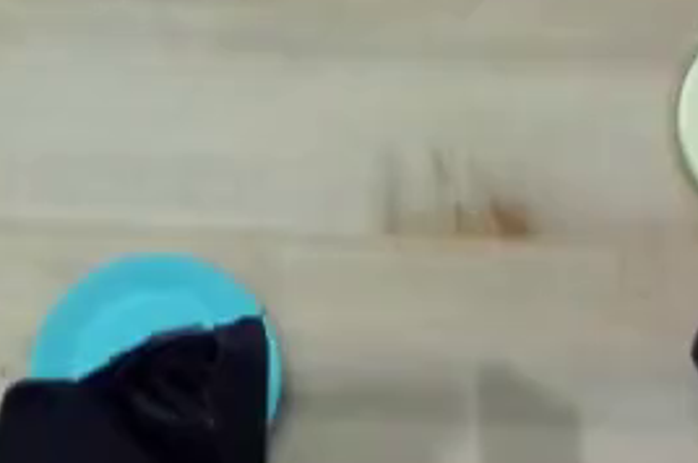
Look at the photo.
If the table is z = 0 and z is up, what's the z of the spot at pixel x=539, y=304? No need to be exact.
About 0 centimetres
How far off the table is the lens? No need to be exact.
About 45 centimetres
